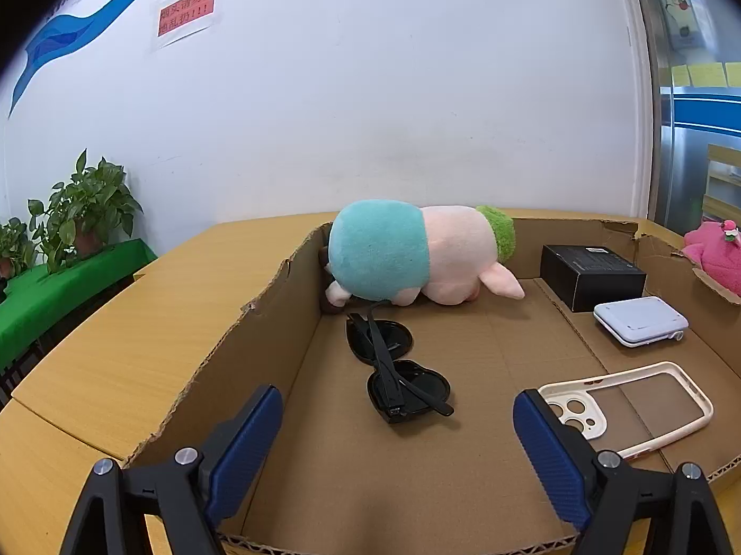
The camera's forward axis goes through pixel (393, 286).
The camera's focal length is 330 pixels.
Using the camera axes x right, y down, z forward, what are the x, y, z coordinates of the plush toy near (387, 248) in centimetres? [-0.8, -4.3, 28.5]
